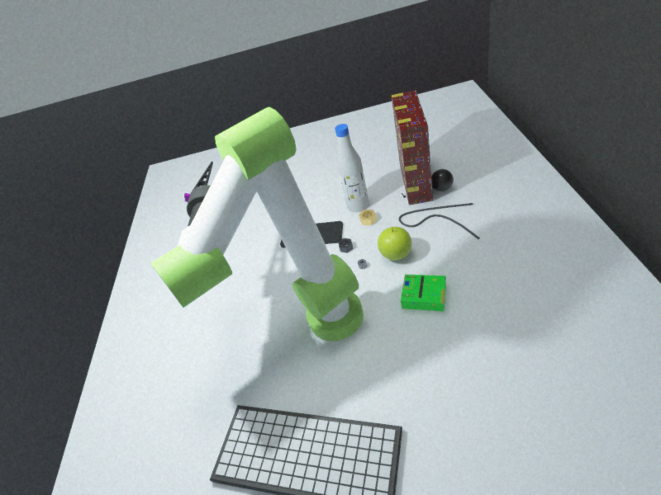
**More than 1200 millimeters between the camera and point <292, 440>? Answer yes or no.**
no

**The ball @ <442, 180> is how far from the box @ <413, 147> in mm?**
A straight line from the box @ <413, 147> to the ball @ <442, 180> would be 138 millimeters long.

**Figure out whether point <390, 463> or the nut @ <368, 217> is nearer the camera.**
Looking at the nut @ <368, 217> and point <390, 463>, the camera sits closer to point <390, 463>.

